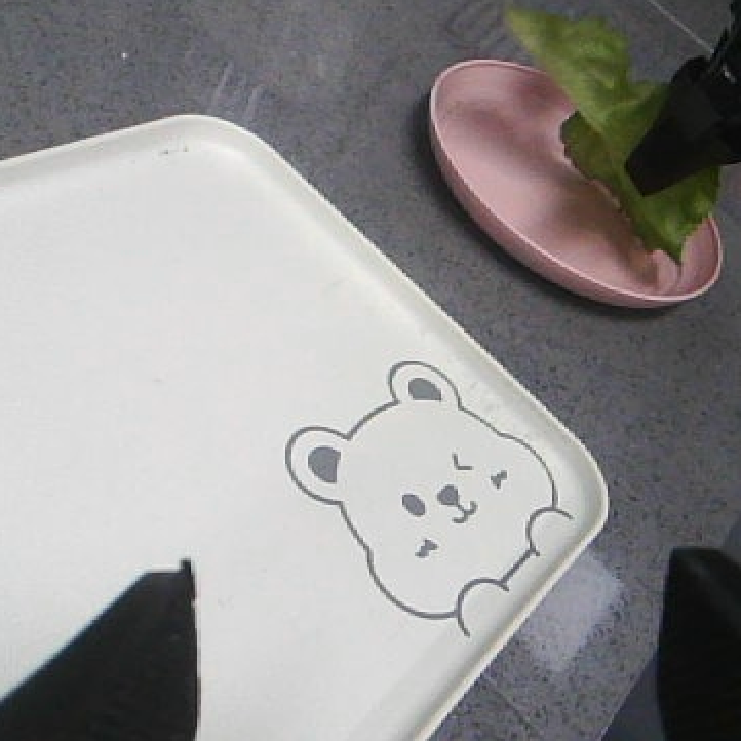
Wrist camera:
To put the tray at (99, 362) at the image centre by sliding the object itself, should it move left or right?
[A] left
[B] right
[B] right
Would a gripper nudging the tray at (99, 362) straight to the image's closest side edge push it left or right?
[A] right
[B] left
[B] left
